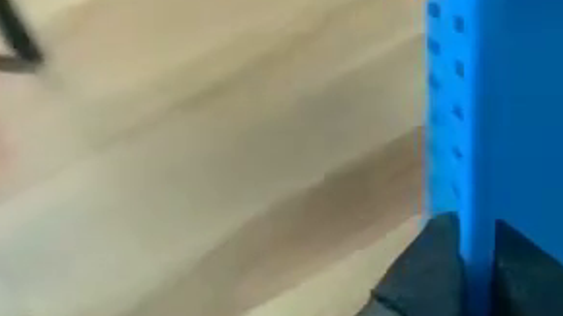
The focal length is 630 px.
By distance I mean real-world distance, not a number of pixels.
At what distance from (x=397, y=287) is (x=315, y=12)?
0.909 feet

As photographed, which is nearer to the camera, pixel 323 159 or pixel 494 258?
pixel 494 258

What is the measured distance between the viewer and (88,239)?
13.42 inches

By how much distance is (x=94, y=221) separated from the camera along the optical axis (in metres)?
0.34

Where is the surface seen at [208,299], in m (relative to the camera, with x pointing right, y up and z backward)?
(-0.035, -0.073, -0.342)

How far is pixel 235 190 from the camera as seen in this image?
13.39 inches

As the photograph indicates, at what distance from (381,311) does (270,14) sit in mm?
283

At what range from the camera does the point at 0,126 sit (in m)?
0.34

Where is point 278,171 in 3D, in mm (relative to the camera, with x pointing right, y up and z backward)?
(0, -7, -340)

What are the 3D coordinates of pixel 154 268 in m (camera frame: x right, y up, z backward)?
(-0.062, -0.056, -0.341)

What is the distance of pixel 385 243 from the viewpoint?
1.120ft

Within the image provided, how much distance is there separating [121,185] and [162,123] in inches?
1.45

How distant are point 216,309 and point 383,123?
0.428 ft

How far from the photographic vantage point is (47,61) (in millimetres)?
338

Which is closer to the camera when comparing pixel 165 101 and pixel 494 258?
pixel 494 258

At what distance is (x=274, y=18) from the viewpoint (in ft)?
1.11

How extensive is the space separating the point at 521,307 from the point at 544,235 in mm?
77

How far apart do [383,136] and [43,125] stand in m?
0.17

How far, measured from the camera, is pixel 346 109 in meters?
0.34

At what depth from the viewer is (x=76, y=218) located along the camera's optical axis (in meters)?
0.34
